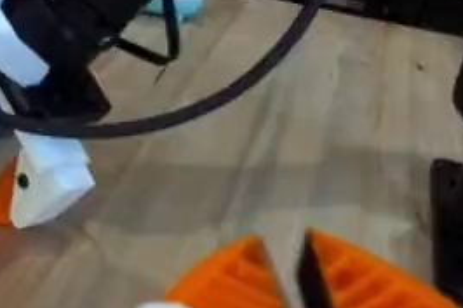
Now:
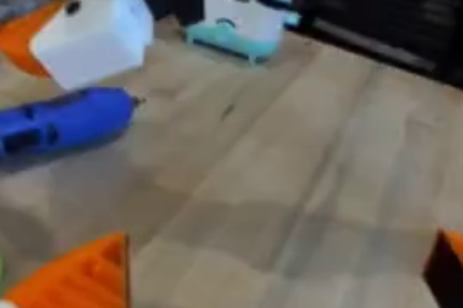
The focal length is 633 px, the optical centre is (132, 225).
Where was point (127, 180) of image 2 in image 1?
hidden
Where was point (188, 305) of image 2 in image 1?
[139, 276]
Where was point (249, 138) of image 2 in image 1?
[184, 98]
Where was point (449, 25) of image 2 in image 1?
out of view
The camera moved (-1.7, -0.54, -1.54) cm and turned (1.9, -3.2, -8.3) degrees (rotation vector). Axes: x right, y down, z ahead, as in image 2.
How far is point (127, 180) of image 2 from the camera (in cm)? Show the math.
Match in image 1: hidden, so can't triangulate
Depth by eye ≈ 54.6 cm
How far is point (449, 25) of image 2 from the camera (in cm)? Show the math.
Match in image 1: out of view, so can't triangulate
Depth by eye ≈ 161.9 cm
